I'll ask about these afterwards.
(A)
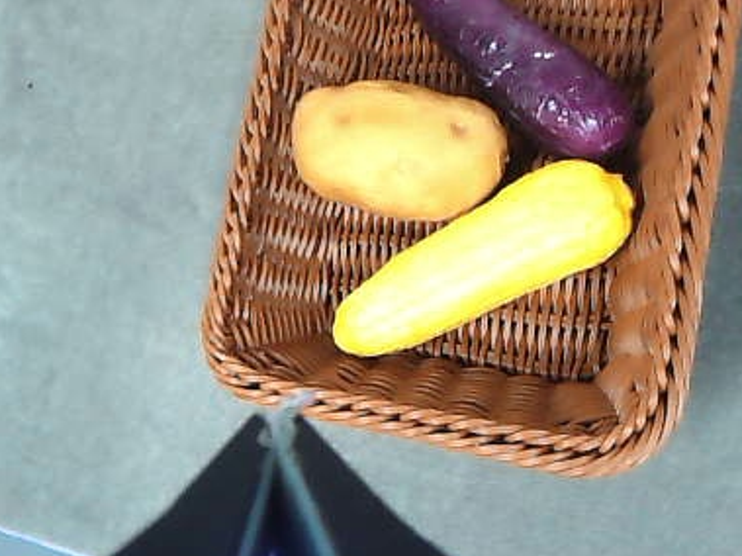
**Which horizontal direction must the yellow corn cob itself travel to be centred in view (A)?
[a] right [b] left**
[b]

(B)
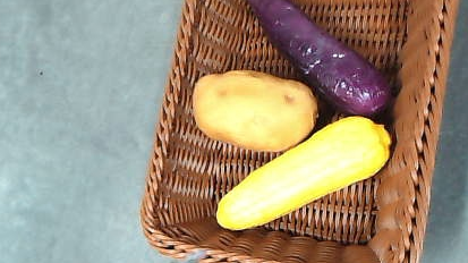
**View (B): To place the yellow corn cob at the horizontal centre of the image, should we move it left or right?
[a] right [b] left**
[b]

